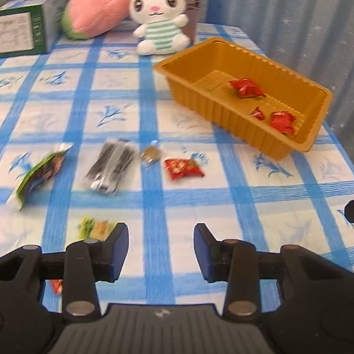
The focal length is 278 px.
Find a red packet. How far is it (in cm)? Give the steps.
Pixel: (181, 169)
Opposite edges: (165, 170), (199, 166)
Size in pixels = sqrt((199 - 165)^2 + (170 - 166)^2) = 34 px
Physical size ≈ 4.6 cm
Depth = focal length * physical size / size in pixels = 278 * 4.6 / 34 = 37.6 cm
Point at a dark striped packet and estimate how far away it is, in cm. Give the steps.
Pixel: (110, 168)
Opposite edges: (97, 158), (124, 174)
Size in pixels = sqrt((124 - 97)^2 + (174 - 158)^2) = 31 px
Physical size ≈ 4.1 cm
Depth = focal length * physical size / size in pixels = 278 * 4.1 / 31 = 36.8 cm
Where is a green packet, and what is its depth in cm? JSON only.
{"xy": [39, 173], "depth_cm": 32.3}
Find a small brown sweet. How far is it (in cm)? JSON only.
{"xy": [151, 153], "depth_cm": 38.1}
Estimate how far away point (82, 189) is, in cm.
34.5
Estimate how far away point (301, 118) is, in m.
0.484
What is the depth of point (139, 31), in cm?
57.1
